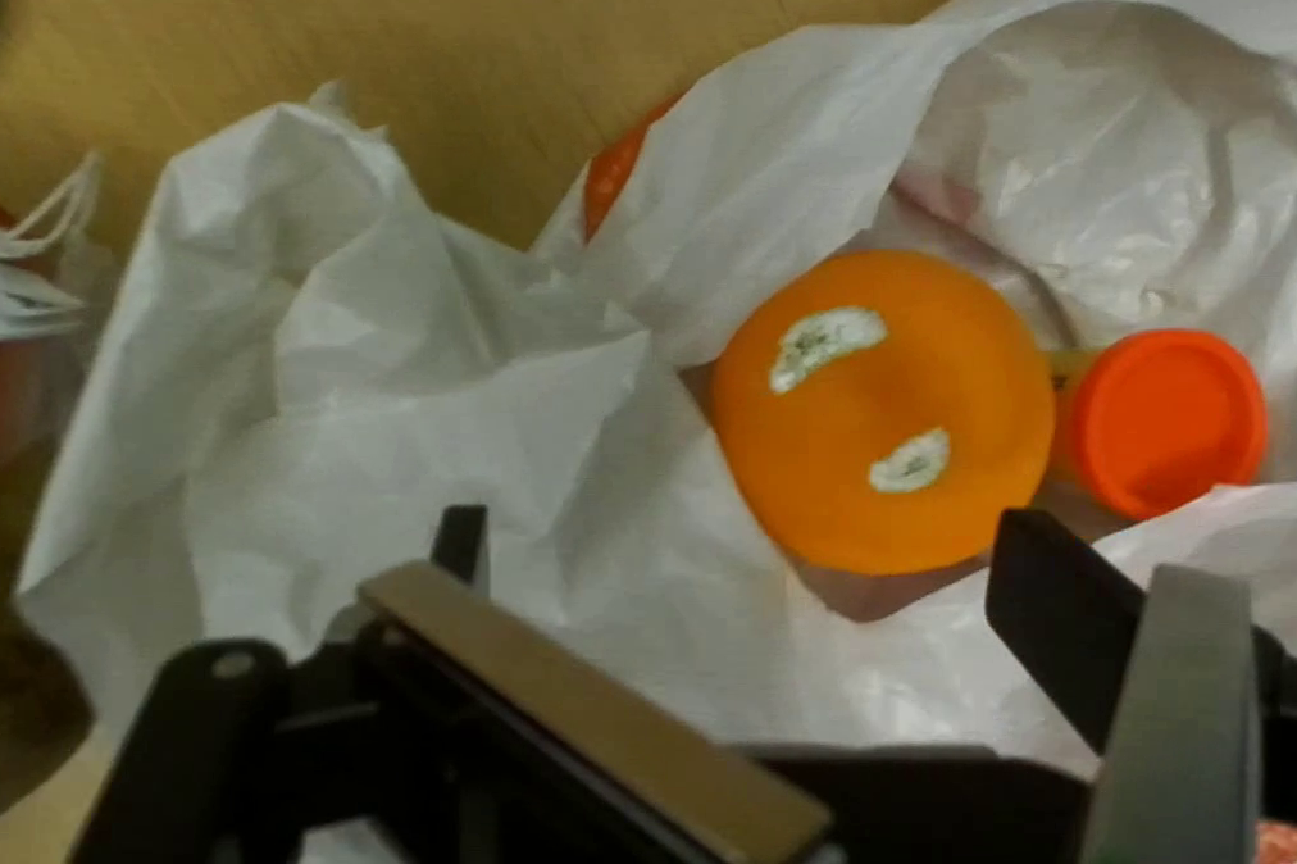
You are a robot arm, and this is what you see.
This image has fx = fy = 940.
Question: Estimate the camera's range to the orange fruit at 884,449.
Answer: ~7.9in

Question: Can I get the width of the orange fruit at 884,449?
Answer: ~2.8in

